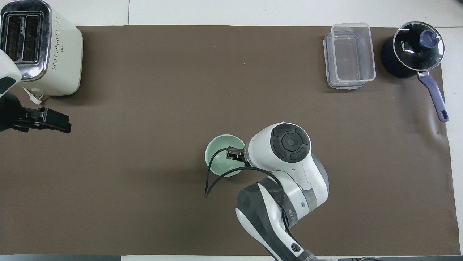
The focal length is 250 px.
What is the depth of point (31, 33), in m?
0.746
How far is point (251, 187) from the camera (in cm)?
45.3
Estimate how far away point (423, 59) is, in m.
0.873
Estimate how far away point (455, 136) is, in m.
0.852
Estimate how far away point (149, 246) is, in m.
0.815
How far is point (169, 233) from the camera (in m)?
0.817
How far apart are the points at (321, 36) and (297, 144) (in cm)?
63.4
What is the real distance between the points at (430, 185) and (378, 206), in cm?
19.5
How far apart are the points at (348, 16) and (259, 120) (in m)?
0.508
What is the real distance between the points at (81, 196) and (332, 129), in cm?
88.0
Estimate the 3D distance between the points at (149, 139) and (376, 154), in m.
0.781
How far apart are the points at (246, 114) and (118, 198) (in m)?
0.512
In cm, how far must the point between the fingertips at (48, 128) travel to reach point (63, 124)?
8.8
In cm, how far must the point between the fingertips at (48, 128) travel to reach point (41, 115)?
11.9
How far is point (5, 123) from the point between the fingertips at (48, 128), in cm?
13.1
